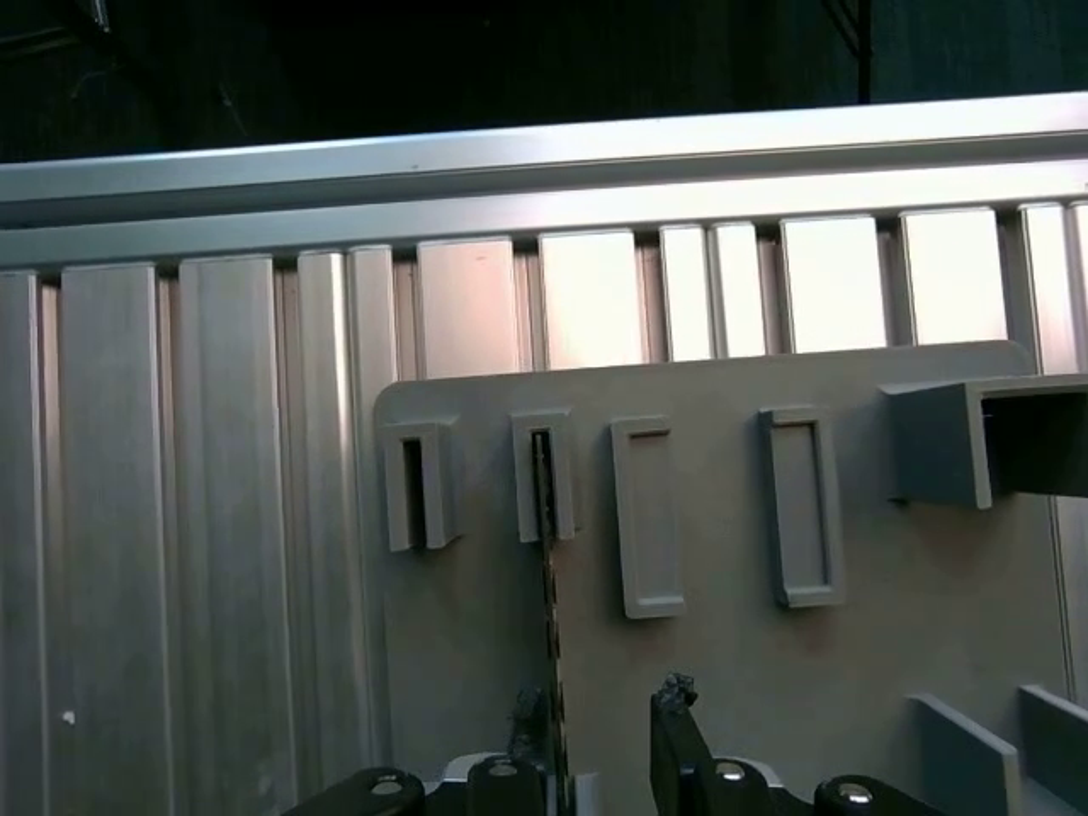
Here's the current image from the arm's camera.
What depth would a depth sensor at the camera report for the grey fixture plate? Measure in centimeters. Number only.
20.8
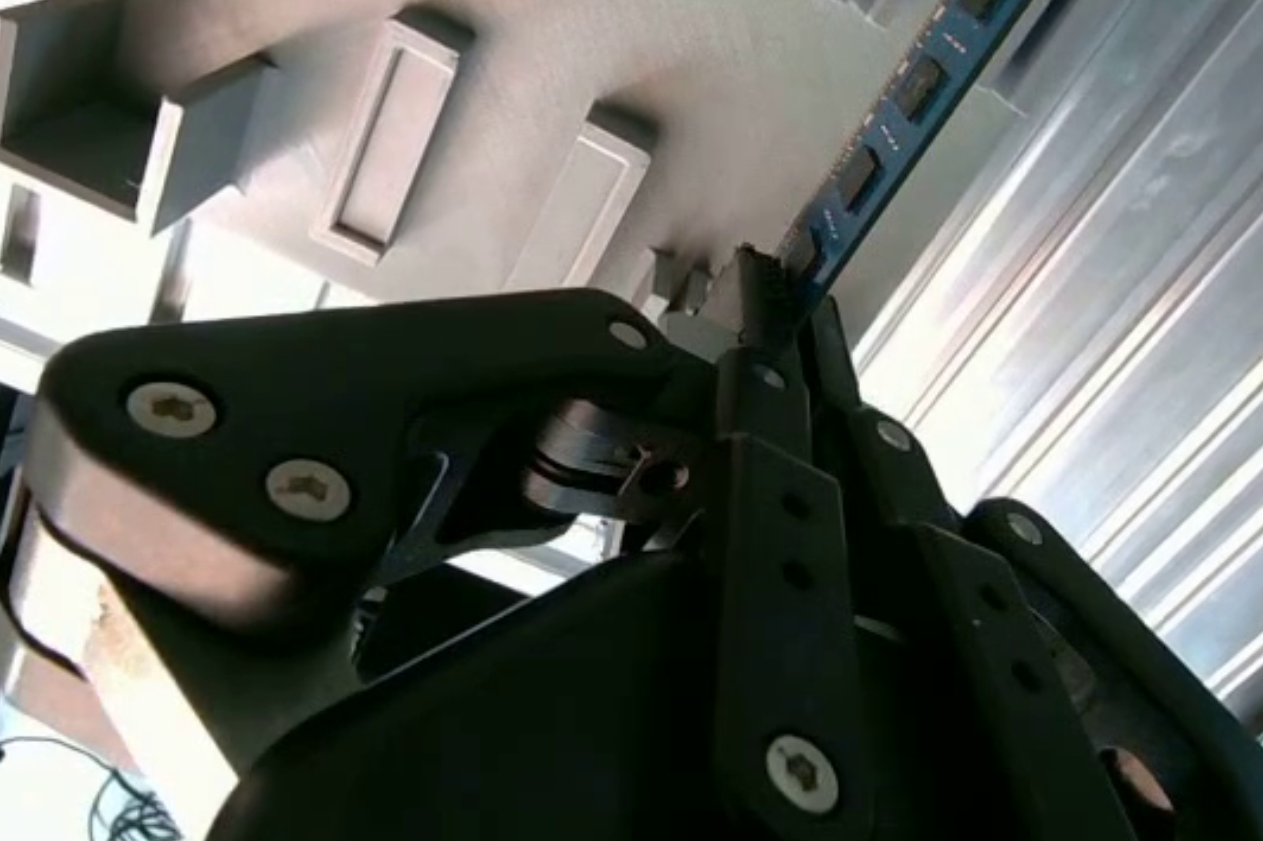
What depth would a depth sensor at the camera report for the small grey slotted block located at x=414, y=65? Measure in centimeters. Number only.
20.8
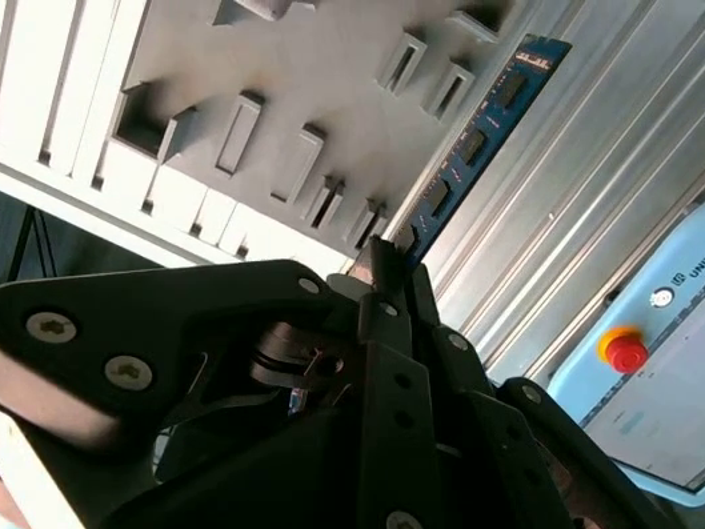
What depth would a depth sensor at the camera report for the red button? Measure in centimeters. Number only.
40.7
